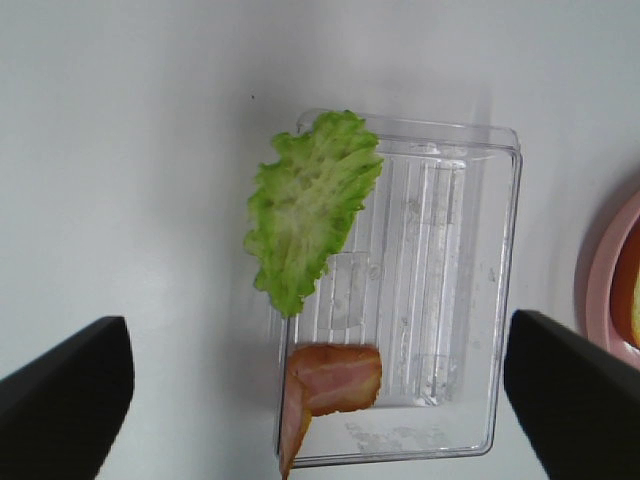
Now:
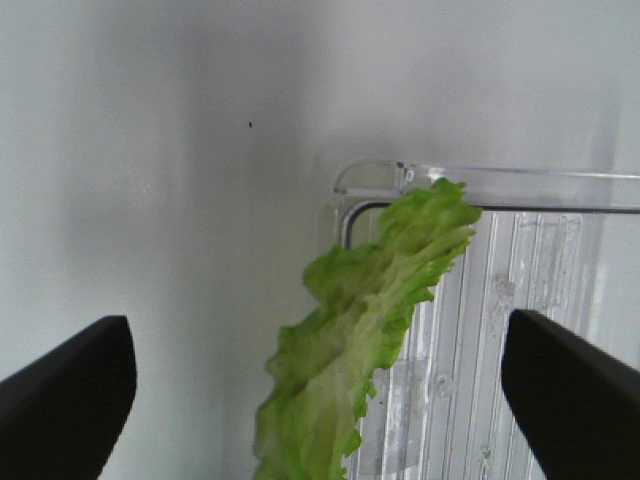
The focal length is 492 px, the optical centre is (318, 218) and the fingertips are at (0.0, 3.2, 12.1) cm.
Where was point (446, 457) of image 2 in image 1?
[378, 323]
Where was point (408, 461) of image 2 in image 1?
[351, 322]
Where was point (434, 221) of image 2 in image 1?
[348, 139]
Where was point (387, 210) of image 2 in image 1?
[315, 121]
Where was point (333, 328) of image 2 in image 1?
[289, 184]
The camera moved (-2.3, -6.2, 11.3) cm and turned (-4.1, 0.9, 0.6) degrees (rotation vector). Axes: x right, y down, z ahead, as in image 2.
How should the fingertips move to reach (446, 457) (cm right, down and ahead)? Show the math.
Match in image 1: (378, 323)
Lens distortion: small
Without the rotation = (378, 323) rotated by (4.1, -0.9, -0.6) degrees = (370, 286)
Disparity in y = 286 - 457 = -171 px
Pixels from centre = 286 - 218 = 68 px
Depth = (focal length · move down - pixels from centre · move ahead) / disparity = (492 · (-6.2) - 68 · 11.3) / (-171) = (-3050.4 - 768.4) / (-171) = -3818.8 / (-171) = 22.3 cm
Right of the camera ≈ 5.7 cm
Down from the camera ≈ 10.7 cm
From the fingertips = (right, down, depth) - fingertips = (5.7, 10.7, 22.3) - (0.0, 3.2, 12.1) = (5.7, 7.5, 10.2) cm
Is that point where the fingertips would close? no
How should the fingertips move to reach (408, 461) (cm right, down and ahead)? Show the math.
Match in image 1: (351, 322)
Lens distortion: small
Without the rotation = (351, 322) rotated by (4.1, -0.9, -0.6) degrees = (344, 285)
Disparity in y = 285 - 461 = -176 px
Pixels from centre = 285 - 218 = 67 px
Depth = (focal length · move down - pixels from centre · move ahead) / disparity = (492 · (-6.2) - 67 · 11.3) / (-176) = (-3050.4 - 757.1) / (-176) = -3807.5 / (-176) = 21.6 cm
Right of the camera = (x - centre x) · depth / focal length = (408 - 318) · 21.6 / 492 = 4.0 cm
Down from the camera = (y - centre y) · depth / focal length = (461 - 218) · 21.6 / 492 = 10.7 cm
From the fingertips = (right, down, depth) - fingertips = (4.0, 10.7, 21.6) - (0.0, 3.2, 12.1) = (4.0, 7.5, 9.5) cm
Is that point where the fingertips would close? no
